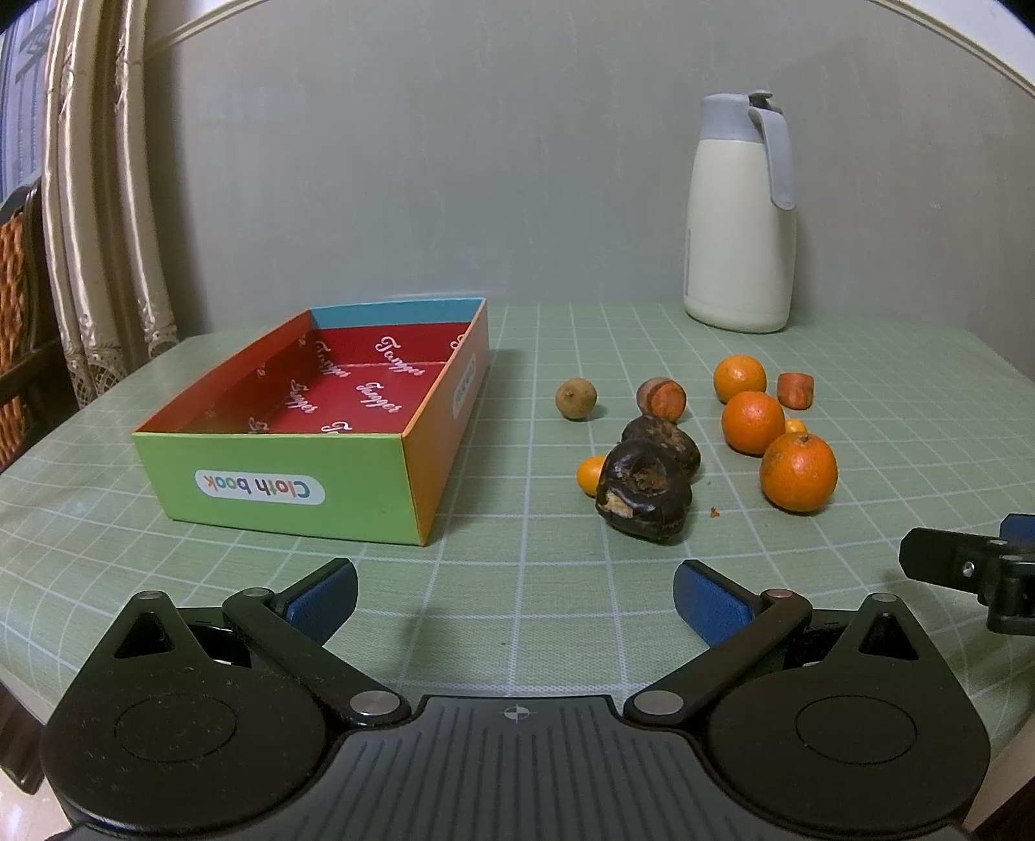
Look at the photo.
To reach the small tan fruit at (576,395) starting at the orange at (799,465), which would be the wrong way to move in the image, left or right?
right

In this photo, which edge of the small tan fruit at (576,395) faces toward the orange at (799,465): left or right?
right

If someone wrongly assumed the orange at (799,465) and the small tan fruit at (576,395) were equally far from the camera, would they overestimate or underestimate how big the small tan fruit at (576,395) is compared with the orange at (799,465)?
underestimate

